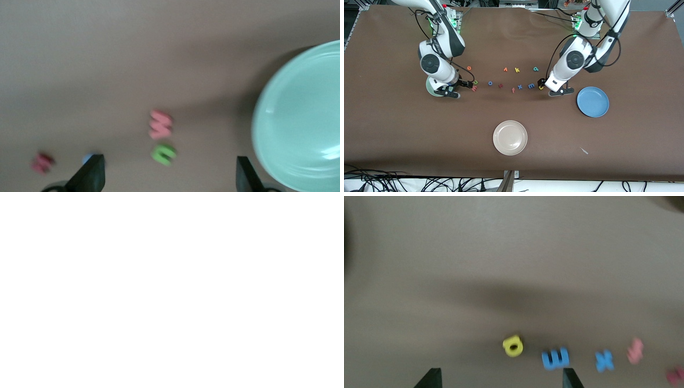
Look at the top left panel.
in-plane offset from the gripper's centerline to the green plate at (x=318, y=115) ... Right: 17.6 centimeters, up: 0.1 centimeters.
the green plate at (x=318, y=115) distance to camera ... 27.7 centimeters.
